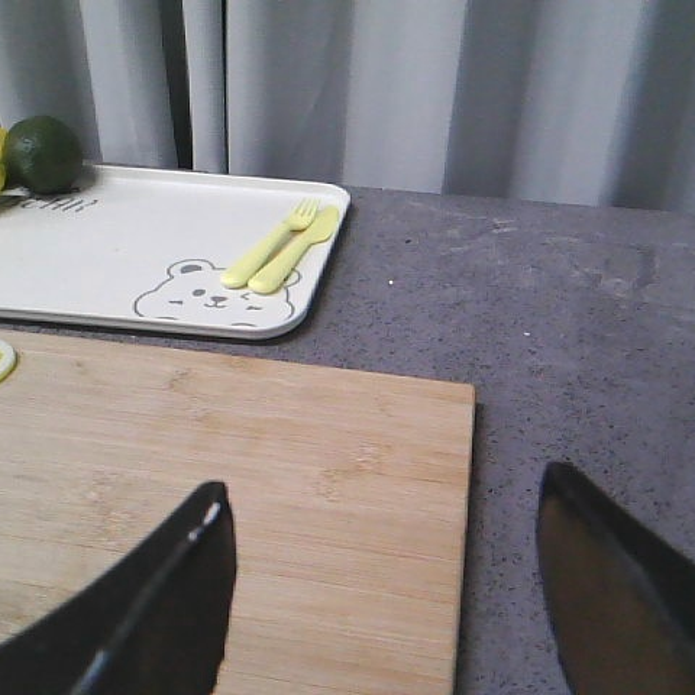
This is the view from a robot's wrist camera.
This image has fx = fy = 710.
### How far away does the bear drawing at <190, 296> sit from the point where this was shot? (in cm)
52.5

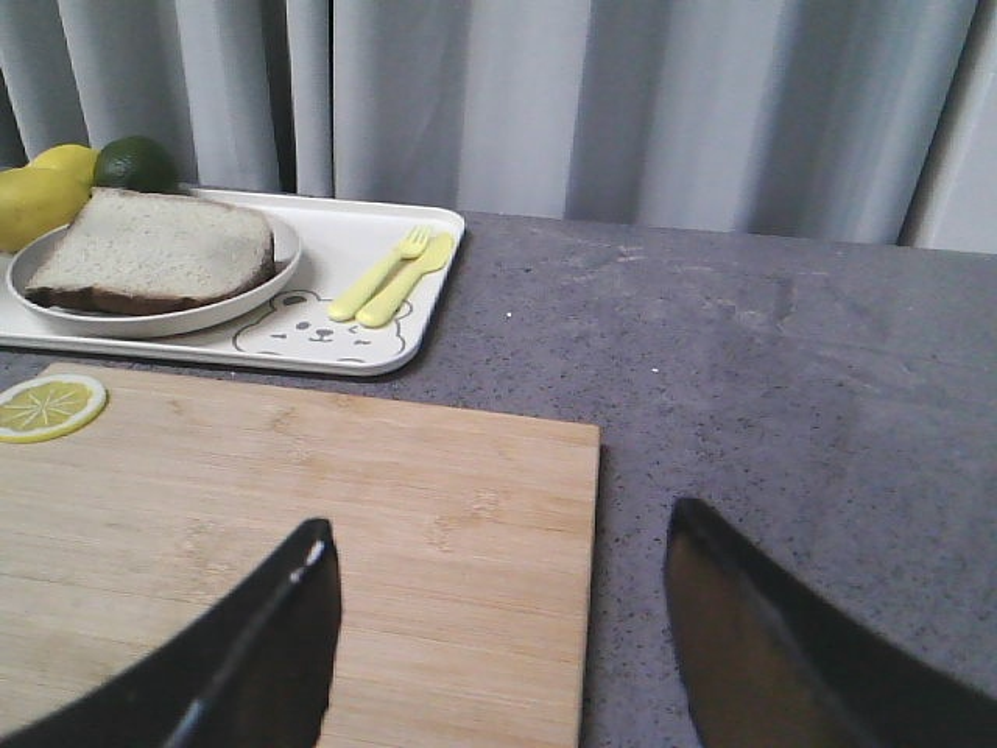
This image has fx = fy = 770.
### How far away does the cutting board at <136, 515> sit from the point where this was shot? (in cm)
35.7

